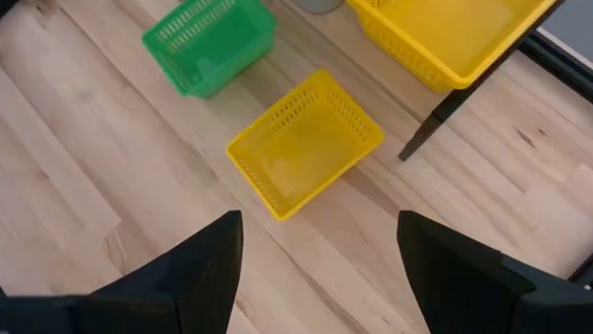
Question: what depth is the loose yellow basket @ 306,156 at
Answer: 450 millimeters

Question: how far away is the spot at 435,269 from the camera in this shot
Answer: 84 millimeters

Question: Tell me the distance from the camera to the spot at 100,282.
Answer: 461 millimeters

